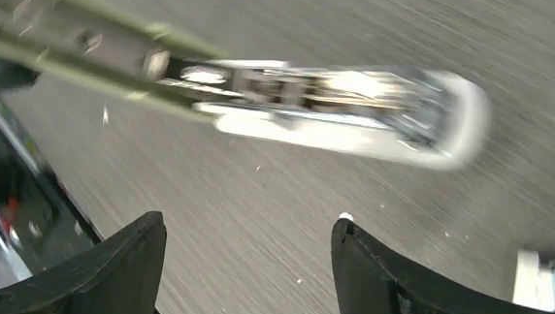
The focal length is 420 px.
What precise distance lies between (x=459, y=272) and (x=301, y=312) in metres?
0.12

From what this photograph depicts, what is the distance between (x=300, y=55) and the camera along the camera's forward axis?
33.4 centimetres

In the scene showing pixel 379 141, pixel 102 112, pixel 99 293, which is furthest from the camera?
pixel 102 112

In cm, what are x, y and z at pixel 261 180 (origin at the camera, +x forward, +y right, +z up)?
(34.2, -1.4, -2.0)

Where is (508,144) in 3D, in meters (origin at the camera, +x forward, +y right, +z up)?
(0.263, 0.140, 0.007)

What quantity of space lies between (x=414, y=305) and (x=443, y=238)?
22.2cm

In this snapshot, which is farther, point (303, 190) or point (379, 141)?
point (303, 190)

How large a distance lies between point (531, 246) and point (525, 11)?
5.58 inches

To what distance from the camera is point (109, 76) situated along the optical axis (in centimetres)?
14.7

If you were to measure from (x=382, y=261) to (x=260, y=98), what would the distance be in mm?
75

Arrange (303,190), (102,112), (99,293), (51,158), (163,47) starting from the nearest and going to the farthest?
1. (99,293)
2. (163,47)
3. (303,190)
4. (102,112)
5. (51,158)

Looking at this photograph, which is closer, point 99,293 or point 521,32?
point 99,293

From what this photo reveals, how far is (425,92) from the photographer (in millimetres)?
125

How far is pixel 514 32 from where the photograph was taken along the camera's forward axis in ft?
0.87

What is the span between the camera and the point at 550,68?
256mm

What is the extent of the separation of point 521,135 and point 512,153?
12mm

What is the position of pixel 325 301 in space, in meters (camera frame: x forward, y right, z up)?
(0.309, 0.035, -0.108)

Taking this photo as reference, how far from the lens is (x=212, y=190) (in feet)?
1.20

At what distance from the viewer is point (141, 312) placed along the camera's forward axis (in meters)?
0.11

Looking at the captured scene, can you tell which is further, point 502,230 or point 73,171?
point 73,171

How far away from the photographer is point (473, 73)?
0.28 metres

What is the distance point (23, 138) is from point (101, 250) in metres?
0.49

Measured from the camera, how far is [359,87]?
0.14 m
